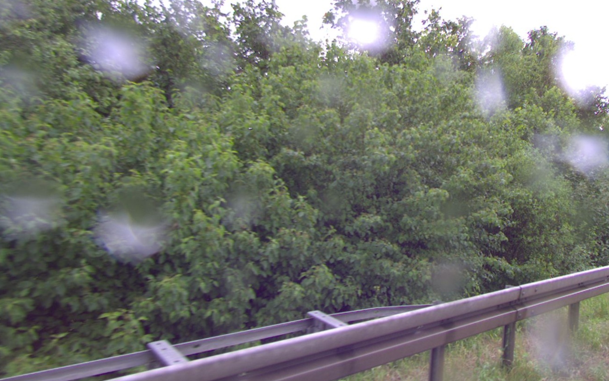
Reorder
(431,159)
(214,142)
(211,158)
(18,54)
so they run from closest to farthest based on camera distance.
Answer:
1. (211,158)
2. (214,142)
3. (18,54)
4. (431,159)

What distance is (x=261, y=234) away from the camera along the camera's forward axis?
4358 mm

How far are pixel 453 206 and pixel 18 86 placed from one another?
527 cm

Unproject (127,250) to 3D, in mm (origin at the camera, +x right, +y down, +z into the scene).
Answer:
(-1353, 447, 3717)

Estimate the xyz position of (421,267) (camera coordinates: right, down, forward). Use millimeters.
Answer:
(1790, 1138, 6912)

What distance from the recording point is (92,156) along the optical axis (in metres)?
3.60

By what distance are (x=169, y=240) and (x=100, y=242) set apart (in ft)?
1.59

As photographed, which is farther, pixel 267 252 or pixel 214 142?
pixel 214 142

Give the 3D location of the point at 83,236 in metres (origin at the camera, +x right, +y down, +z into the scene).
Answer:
(-1.53, 0.31, 3.41)

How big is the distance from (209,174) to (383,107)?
213 cm

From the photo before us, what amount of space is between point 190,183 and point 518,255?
649cm

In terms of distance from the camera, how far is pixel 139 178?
3.89 m

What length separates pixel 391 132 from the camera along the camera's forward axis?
209 inches

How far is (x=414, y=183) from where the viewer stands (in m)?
5.74

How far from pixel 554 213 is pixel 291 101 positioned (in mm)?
5390

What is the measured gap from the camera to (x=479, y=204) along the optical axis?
560 centimetres

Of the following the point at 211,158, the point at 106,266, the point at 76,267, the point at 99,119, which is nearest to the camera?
the point at 76,267

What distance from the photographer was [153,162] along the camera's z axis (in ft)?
14.3

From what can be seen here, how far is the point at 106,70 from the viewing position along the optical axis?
6.15 metres

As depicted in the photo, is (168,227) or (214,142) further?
(214,142)

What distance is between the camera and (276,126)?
17.3 ft

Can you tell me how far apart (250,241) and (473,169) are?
3047 mm

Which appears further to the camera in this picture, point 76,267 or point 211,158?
point 211,158
